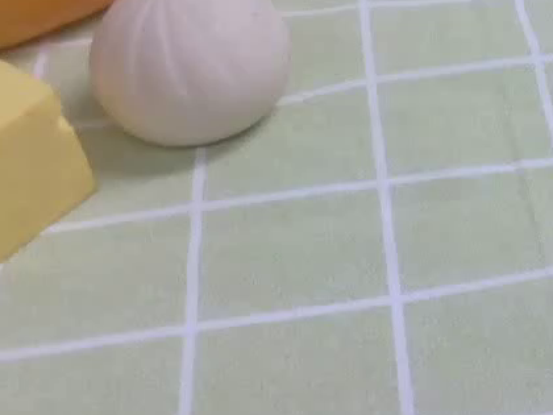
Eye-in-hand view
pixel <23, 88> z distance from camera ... 12 inches.
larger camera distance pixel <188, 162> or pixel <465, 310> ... Pixel <188, 162>.
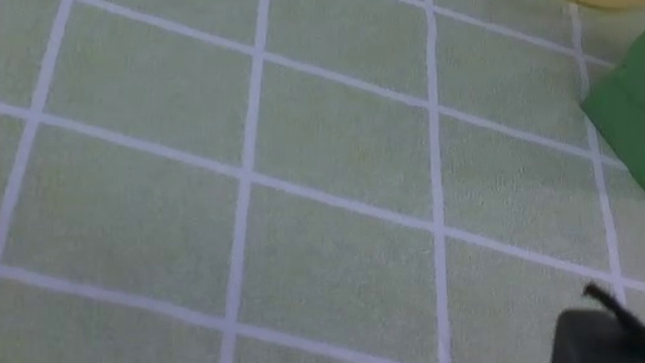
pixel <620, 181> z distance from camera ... 12 inches.
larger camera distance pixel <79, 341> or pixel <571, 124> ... Pixel <571, 124>.
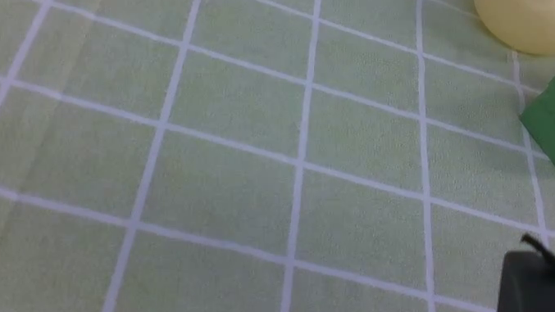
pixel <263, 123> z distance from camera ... 10 inches.
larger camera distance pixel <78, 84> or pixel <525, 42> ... Pixel <525, 42>.
